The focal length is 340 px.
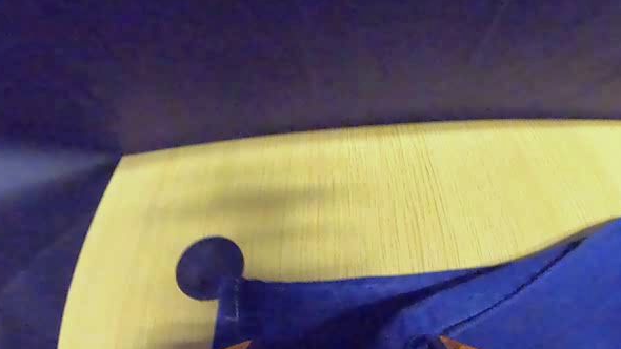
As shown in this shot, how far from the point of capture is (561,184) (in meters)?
0.211

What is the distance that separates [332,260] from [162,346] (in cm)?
13.2

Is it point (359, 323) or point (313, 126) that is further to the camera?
point (313, 126)

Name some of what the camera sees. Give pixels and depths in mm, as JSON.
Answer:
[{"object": "blue jeans", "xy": [614, 306], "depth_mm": 142}, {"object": "wooden table", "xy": [405, 182], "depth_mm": 230}]

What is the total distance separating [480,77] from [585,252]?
0.161 meters

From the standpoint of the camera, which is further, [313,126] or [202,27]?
[313,126]

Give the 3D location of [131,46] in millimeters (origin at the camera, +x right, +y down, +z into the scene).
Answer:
(-101, -82, 156)

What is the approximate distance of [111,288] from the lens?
20.6cm

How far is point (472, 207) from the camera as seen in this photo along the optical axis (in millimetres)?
211

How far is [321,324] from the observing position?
0.591 feet

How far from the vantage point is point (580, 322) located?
0.144 meters

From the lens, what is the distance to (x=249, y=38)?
0.164 metres

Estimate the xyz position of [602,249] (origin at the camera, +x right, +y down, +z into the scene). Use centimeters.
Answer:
(21.1, 5.8, 17.0)

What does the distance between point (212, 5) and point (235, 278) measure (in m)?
0.181

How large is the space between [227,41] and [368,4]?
0.248ft

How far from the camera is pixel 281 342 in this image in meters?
0.176

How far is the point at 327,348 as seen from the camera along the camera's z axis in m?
0.170
